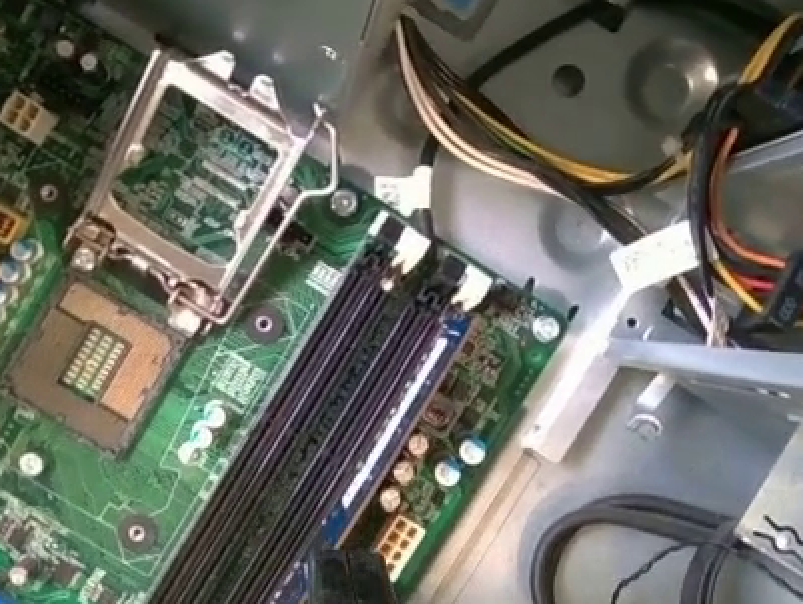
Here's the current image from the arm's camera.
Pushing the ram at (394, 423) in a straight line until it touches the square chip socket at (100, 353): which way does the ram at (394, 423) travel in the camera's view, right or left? Left
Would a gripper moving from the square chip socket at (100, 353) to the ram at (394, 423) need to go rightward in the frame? Yes
